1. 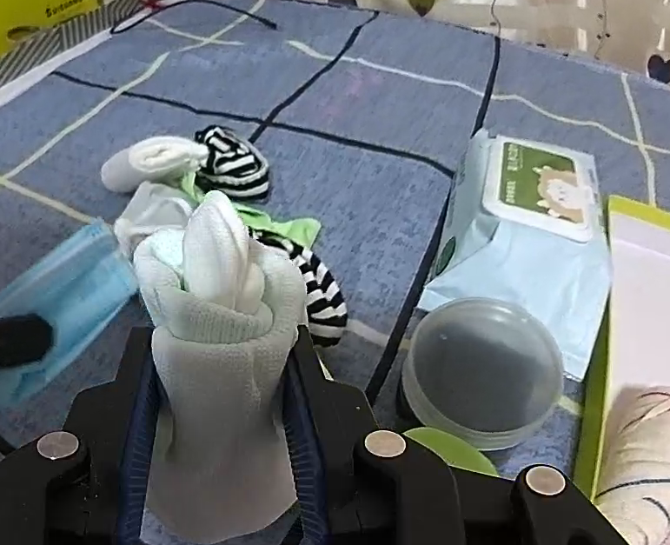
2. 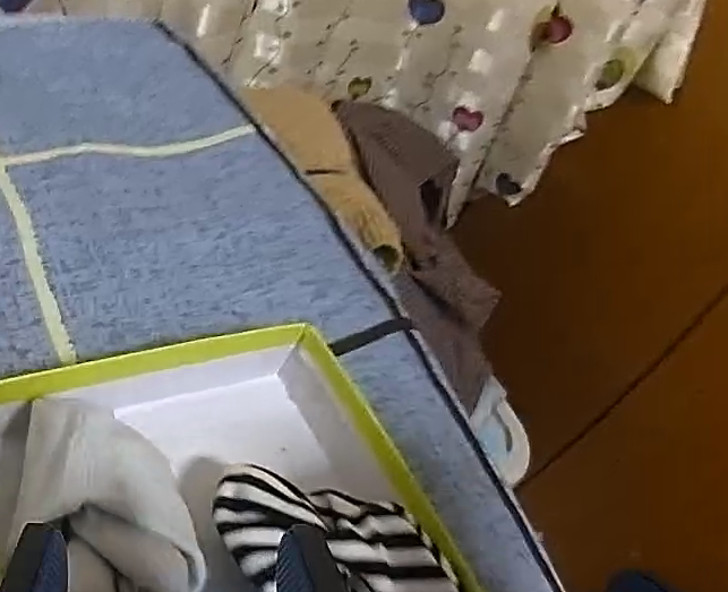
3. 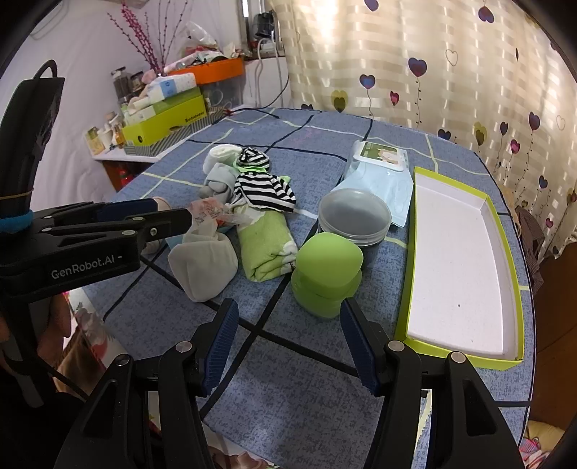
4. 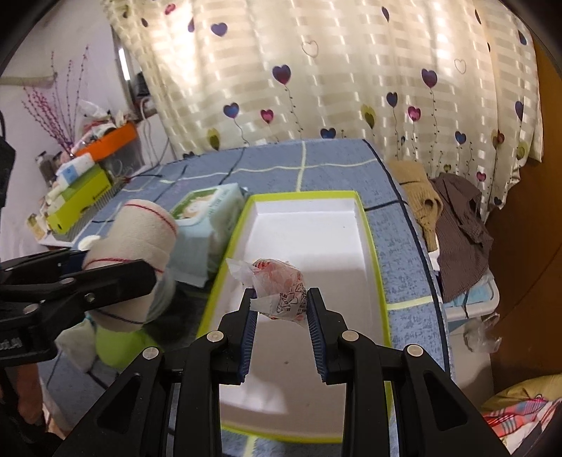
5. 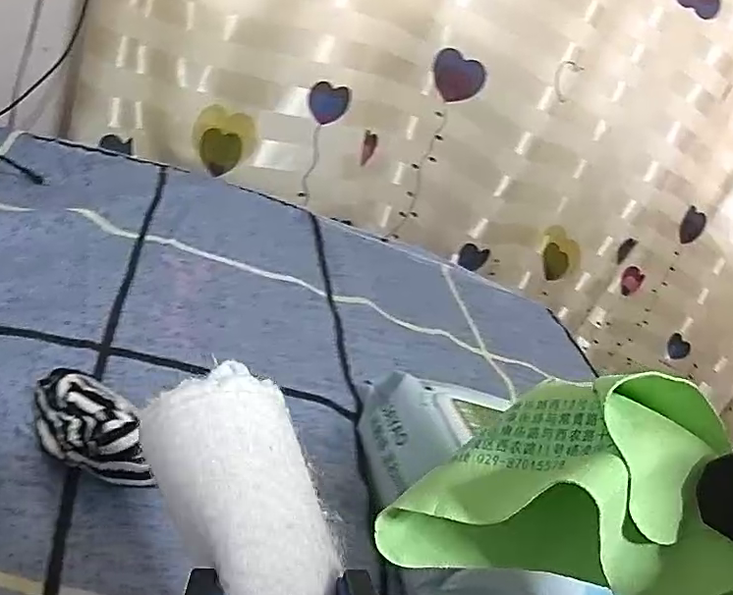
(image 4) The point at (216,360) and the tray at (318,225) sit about 0.24 m from each other.
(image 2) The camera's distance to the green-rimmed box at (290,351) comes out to 0.30 m.
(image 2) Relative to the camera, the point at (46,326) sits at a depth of 0.26 m.
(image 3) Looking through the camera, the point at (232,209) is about 0.27 m away.
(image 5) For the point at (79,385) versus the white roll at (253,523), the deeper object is the point at (79,385).
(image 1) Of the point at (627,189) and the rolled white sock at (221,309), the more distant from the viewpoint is the point at (627,189).
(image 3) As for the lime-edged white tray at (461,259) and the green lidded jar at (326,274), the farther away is the lime-edged white tray.
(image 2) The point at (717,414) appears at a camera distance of 0.87 m.
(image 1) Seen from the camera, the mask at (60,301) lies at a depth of 0.19 m.
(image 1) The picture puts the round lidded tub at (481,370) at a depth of 0.22 m.
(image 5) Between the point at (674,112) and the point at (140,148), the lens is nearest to the point at (140,148).
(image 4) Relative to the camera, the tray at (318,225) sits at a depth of 0.29 m.
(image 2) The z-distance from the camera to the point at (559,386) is 1.05 m.
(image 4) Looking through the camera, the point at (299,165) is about 0.44 m away.
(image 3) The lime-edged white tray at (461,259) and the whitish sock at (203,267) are 0.30 m apart.
